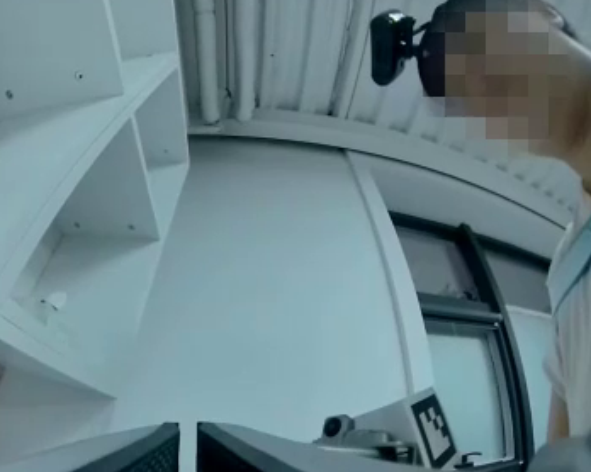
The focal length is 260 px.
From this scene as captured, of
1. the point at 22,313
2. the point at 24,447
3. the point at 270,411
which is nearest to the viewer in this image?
the point at 22,313

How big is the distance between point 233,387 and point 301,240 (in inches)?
24.79

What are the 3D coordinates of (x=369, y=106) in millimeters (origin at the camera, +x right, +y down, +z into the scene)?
(500, -828, 1709)

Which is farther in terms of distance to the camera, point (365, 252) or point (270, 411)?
point (365, 252)

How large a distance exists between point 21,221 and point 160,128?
576 mm

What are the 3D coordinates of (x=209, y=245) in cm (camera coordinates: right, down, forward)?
(-31.4, 2.8, 93.1)

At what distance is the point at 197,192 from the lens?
1.139 metres

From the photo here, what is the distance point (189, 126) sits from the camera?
3.999ft

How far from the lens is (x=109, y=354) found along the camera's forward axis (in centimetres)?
29.7

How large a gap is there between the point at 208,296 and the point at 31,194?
2.254ft

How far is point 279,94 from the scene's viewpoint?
1.599 metres

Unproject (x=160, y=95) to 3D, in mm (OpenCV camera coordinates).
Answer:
(-293, -358, 550)

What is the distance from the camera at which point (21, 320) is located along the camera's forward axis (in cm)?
10.9

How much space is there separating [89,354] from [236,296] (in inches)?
21.22

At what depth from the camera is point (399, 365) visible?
2.623 feet

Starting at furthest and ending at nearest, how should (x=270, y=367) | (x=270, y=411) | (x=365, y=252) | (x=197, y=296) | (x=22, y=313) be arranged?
(x=365, y=252)
(x=197, y=296)
(x=270, y=367)
(x=270, y=411)
(x=22, y=313)

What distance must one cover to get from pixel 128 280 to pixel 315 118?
1.562 m

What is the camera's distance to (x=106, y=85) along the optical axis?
0.264m

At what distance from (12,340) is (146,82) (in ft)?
1.359

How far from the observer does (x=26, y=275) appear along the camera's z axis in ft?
0.997

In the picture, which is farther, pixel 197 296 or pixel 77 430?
pixel 197 296

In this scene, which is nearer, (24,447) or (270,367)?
(24,447)

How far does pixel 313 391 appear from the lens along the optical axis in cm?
66.0
